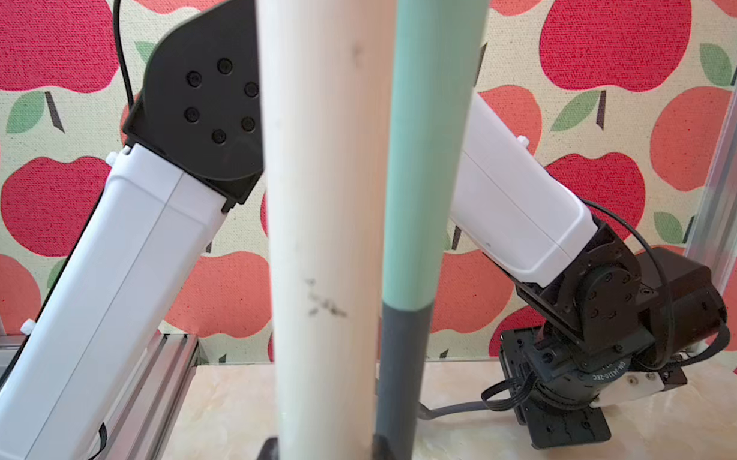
**What's the distance between pixel (143, 163) and pixel (75, 279)? Report lengths in meters.**
0.064 m

**How far into the scene is pixel (524, 217), counting from the camera? Report lengths in meters.**
0.239 m

**Range to pixel (143, 163)? Report lengths in meters.**
0.156 m

**I'm trying to figure out if pixel (100, 267) or pixel (666, 410) is closer to the camera. Which?**
pixel (100, 267)

**Please report the distance between the lens and pixel (697, 66). Report lengths in meters.**
0.555 m

**Estimate the camera's range to pixel (75, 279). Report lengths in meters.**
0.170 m

**i need the depth for pixel (717, 128)
Report lengths in meters.**
0.589 m

